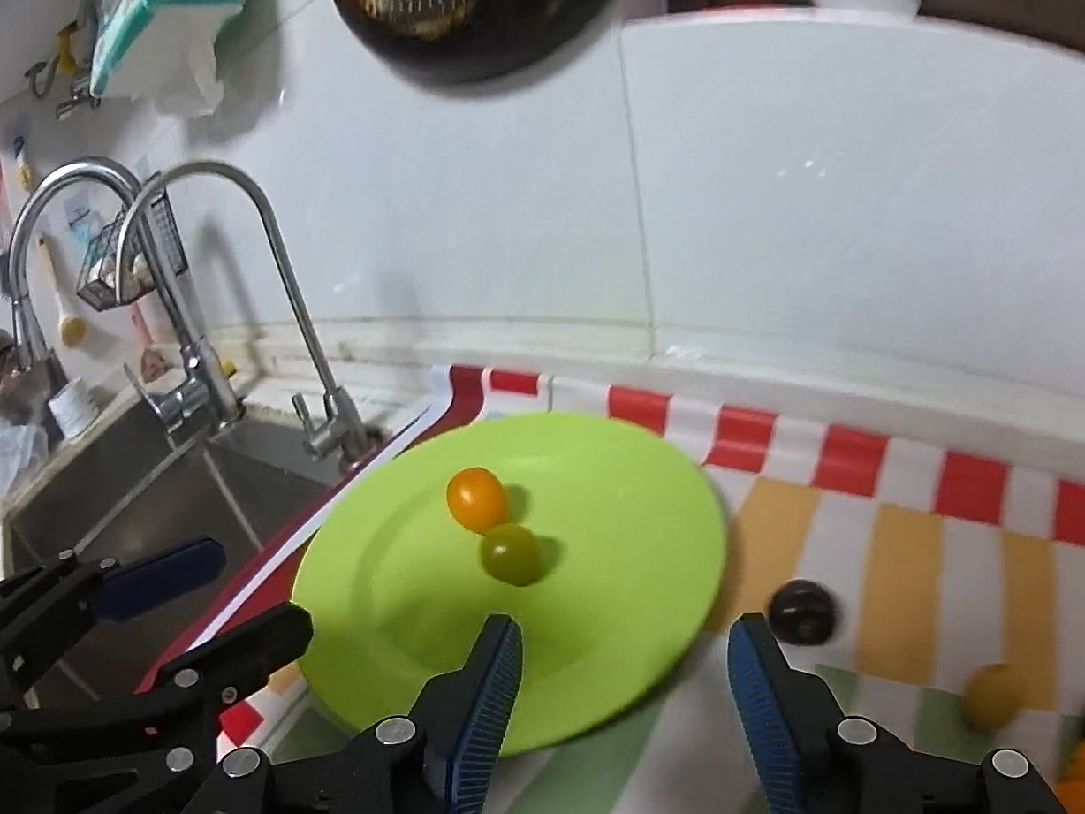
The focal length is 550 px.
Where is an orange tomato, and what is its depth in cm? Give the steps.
Pixel: (475, 496)
Endpoints: (451, 514), (502, 485)
Apparent span = √((502 - 451)² + (514 - 485)²) = 59 px
Physical span ≈ 3.1 cm
Distance = focal length × physical span / apparent span = 550 × 3.1 / 59 = 28.9 cm
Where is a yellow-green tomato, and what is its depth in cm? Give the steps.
Pixel: (511, 553)
Endpoints: (499, 526), (524, 586)
Apparent span = √((524 - 499)² + (586 - 526)²) = 65 px
Physical span ≈ 3.0 cm
Distance = focal length × physical span / apparent span = 550 × 3.0 / 65 = 25.4 cm
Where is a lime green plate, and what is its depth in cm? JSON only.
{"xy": [617, 510], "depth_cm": 27.6}
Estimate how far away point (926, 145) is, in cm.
19.1
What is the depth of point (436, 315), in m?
0.394
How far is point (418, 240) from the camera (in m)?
0.354
